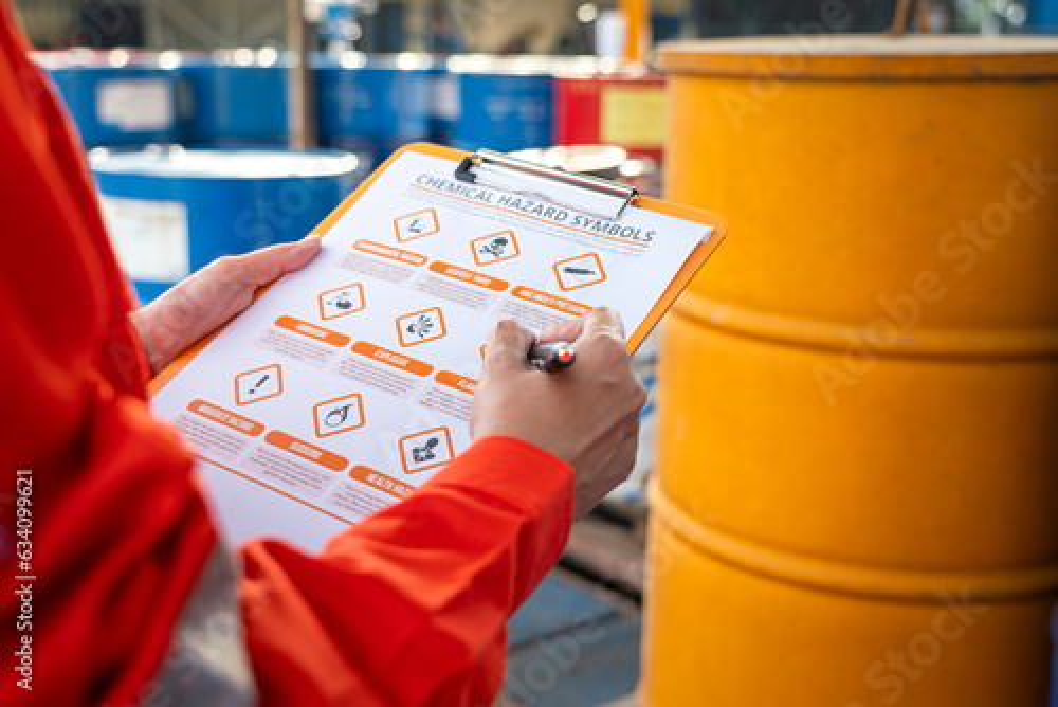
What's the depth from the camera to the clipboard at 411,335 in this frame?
approx. 96.6 cm

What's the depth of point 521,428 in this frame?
approx. 81.4 cm

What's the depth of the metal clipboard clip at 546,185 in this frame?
approx. 102.9 cm

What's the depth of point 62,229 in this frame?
approx. 62.8 cm

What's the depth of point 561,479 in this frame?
approx. 80.0 cm

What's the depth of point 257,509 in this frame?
approx. 88.3 cm

